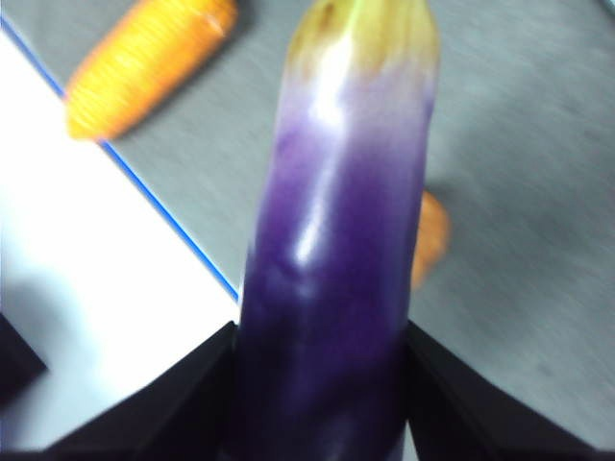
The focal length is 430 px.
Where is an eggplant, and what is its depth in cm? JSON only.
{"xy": [319, 394], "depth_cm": 8.6}
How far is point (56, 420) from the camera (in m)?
0.304
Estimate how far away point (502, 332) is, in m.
0.300
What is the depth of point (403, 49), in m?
0.093
